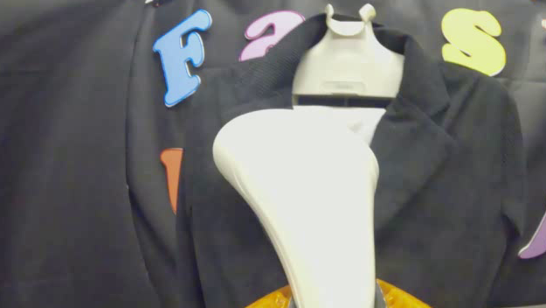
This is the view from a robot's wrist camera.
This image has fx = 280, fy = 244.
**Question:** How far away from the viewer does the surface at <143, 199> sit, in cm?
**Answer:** 94.4 cm.

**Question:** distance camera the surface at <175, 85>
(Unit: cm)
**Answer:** 89.9 cm.

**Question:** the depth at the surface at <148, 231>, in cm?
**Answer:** 97.2 cm.

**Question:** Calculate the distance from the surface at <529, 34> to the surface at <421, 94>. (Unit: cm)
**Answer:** 73.3 cm.

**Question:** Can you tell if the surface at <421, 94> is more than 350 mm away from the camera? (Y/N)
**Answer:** N.

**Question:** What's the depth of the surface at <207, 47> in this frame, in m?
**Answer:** 0.856 m.

